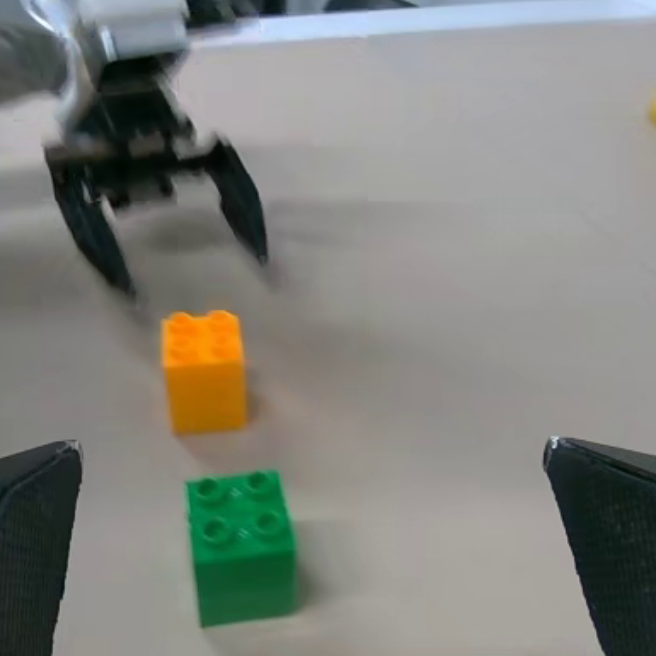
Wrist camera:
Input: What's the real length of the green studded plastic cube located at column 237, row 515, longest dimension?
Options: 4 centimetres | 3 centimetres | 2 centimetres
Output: 4 centimetres
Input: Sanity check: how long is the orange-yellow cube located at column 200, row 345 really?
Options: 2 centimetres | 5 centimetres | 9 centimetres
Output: 5 centimetres
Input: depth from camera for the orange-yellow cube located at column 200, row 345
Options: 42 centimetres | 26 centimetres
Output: 26 centimetres
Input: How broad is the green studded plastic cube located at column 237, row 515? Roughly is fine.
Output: 3 centimetres.
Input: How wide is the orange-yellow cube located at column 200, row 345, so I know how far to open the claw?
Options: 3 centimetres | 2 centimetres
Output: 3 centimetres
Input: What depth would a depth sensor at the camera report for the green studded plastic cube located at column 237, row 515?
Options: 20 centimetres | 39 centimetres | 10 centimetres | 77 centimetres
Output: 20 centimetres
